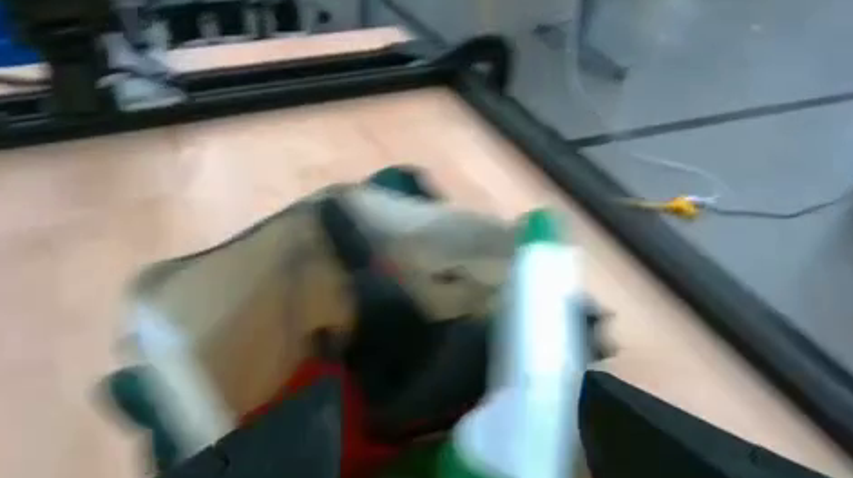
> How distant is the bag at pixel 361,364 from the gripper fingertips?
a. 23 centimetres
b. 76 centimetres
c. 41 centimetres
d. 12 centimetres
d. 12 centimetres
